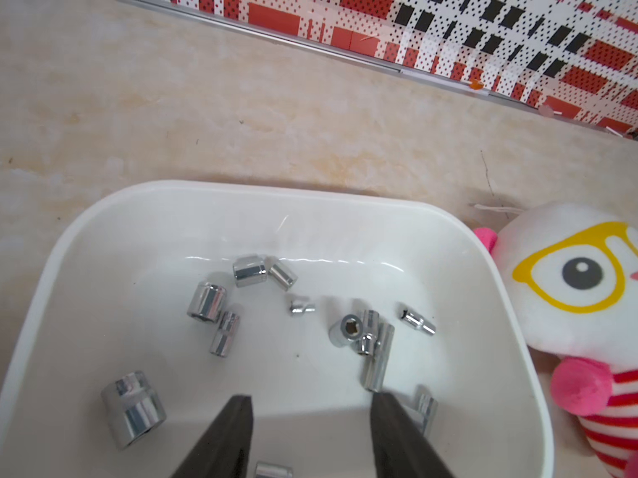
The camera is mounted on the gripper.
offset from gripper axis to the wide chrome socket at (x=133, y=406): 0.090 m left and 0.045 m down.
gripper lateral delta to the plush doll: 0.185 m right.
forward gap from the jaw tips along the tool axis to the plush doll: 0.096 m.
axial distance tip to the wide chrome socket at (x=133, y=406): 0.033 m.
